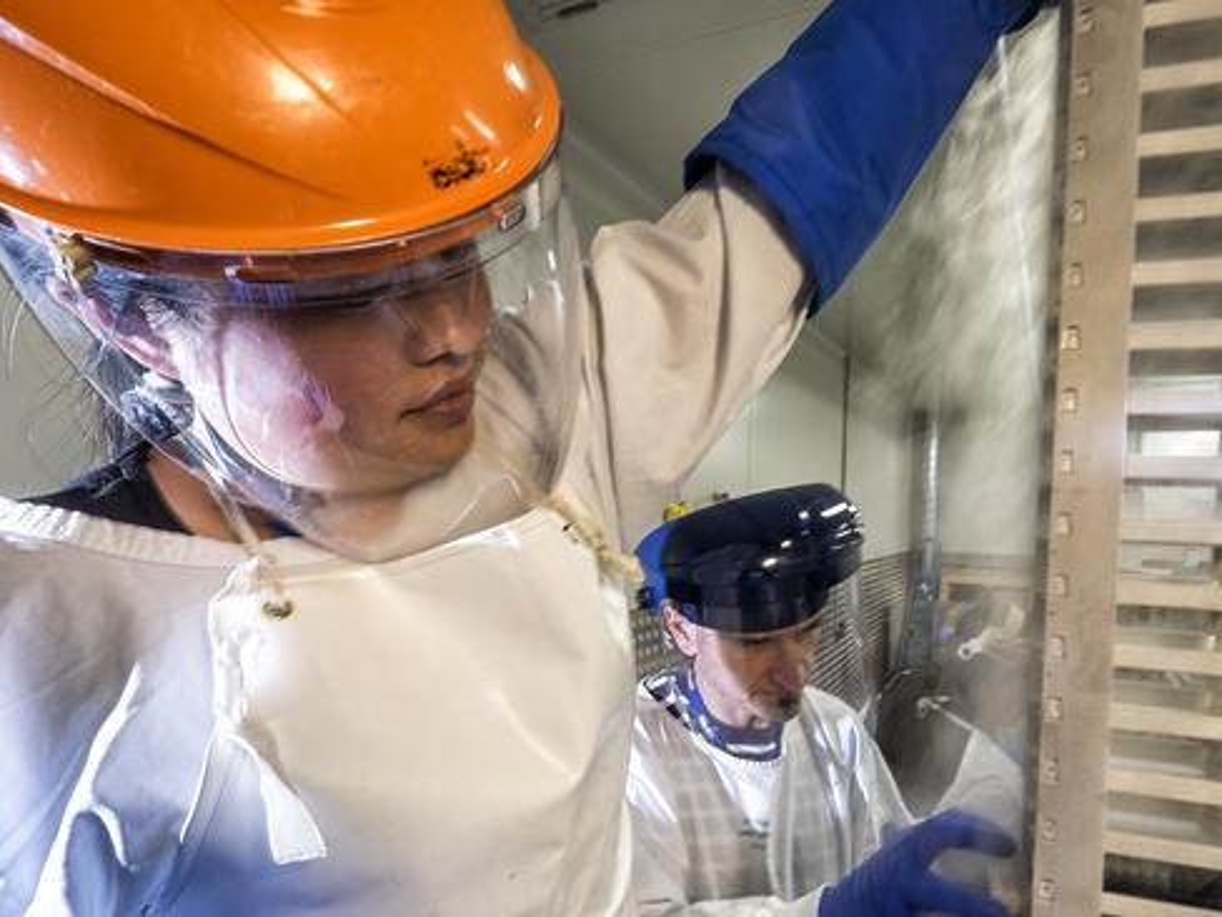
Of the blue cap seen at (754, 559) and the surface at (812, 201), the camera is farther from the blue cap seen at (754, 559).
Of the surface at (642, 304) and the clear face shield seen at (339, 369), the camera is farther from the surface at (642, 304).
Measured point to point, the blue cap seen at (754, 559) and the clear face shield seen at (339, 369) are 0.66m apart.
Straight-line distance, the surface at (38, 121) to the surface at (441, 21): 0.18m.
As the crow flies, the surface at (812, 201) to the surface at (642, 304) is 0.13m.
